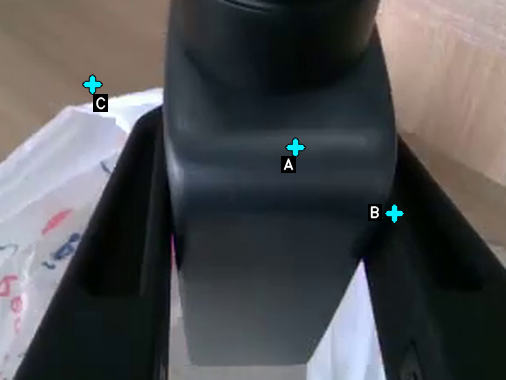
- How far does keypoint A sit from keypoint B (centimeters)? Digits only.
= 2.6
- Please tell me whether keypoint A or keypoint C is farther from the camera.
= keypoint C
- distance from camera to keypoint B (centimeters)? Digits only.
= 9.7
